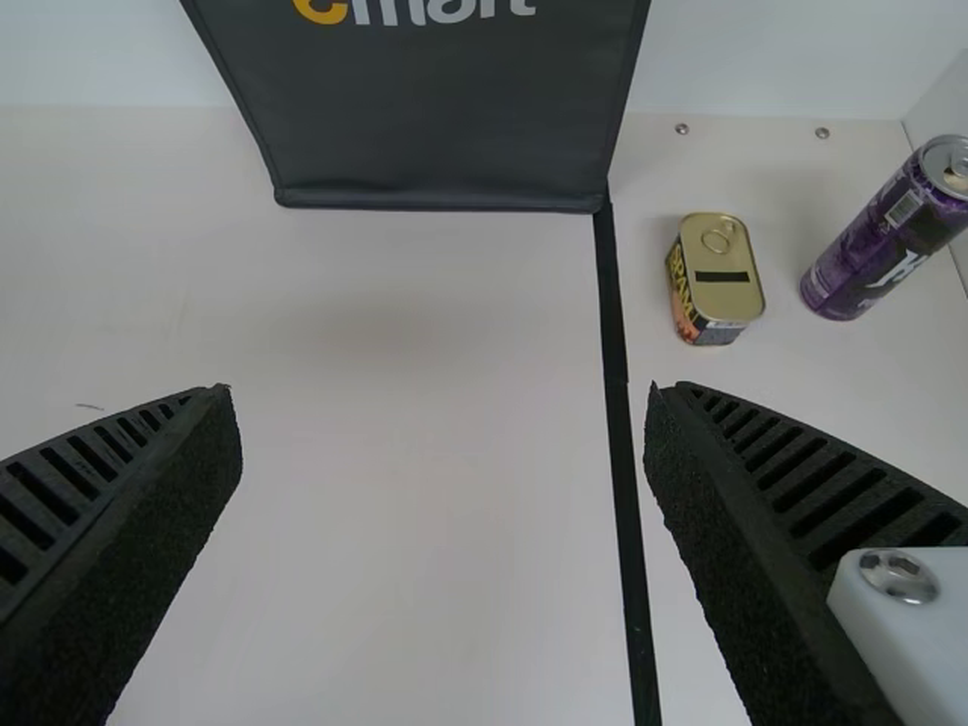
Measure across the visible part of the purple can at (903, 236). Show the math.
Real size ~ 5.2 cm
Endpoints: (868, 205), (927, 258)
Size in the image = sqrt((927 - 868)**2 + (258 - 205)**2) = 79 px
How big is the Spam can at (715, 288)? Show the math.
Real size ~ 10.9 cm
Endpoints: (705, 213), (724, 344)
Size in the image = sqrt((724 - 705)**2 + (344 - 213)**2) = 132 px
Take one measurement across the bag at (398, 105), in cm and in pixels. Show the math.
Real size ~ 29.2 cm
Endpoints: (239, 105), (623, 105)
Size in the image = 623 - 239 = 384 px
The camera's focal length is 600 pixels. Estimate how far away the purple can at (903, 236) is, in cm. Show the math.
Depth = focal length * real size / size in the image = 600 * 5.2 / 79 = 39.5 cm
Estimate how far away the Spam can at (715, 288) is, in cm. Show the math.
Depth = focal length * real size / size in the image = 600 * 10.9 / 132 = 49.5 cm
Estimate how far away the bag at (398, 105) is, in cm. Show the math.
Depth = focal length * real size / size in the image = 600 * 29.2 / 384 = 45.6 cm
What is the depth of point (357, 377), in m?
0.475
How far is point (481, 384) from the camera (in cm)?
47.4
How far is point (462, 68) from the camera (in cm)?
41.8
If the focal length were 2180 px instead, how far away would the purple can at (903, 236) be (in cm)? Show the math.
Depth = focal length * real size / size in the image = 2180 * 5.2 / 79 = 143.5 cm
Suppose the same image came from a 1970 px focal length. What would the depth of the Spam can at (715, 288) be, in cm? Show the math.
Depth = focal length * real size / size in the image = 1970 * 10.9 / 132 = 162.7 cm
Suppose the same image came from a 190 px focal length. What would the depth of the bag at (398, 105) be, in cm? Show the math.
Depth = focal length * real size / size in the image = 190 * 29.2 / 384 = 14.4 cm
